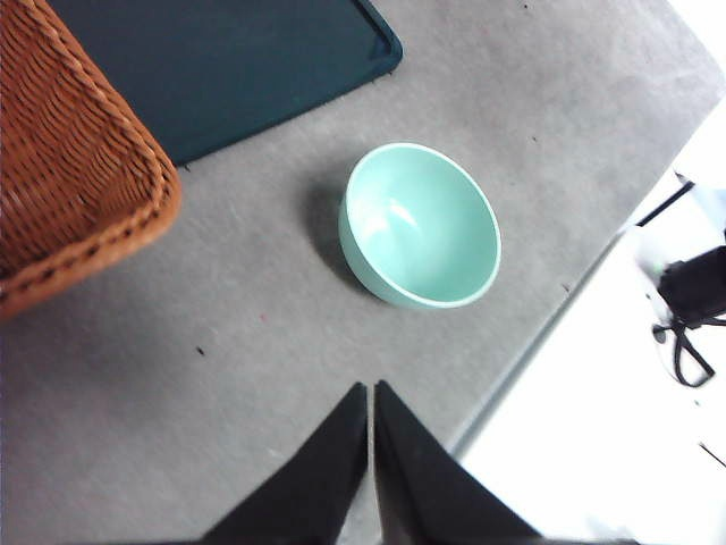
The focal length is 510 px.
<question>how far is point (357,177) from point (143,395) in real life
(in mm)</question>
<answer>187 mm</answer>
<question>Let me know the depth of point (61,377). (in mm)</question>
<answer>269 mm</answer>
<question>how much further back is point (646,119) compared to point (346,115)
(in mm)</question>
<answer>217 mm</answer>
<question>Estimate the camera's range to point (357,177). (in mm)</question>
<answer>348 mm</answer>
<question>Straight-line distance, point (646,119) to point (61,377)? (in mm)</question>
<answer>671 mm</answer>
